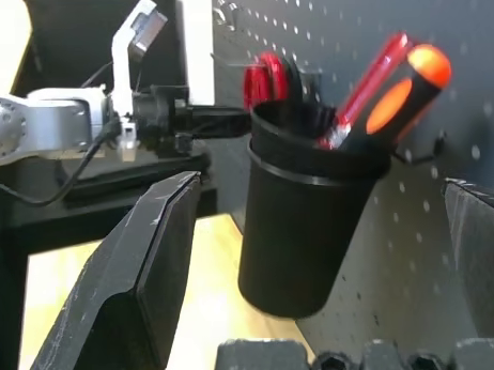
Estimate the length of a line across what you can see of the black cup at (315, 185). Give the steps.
Physical size: about 13.1 cm
Edges: (302, 317), (324, 107)
Size in pixels = sqrt((324 - 302)^2 + (317 - 107)^2) = 211 px
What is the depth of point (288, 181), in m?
0.217
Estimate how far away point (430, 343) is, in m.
0.284
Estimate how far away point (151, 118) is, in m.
0.376
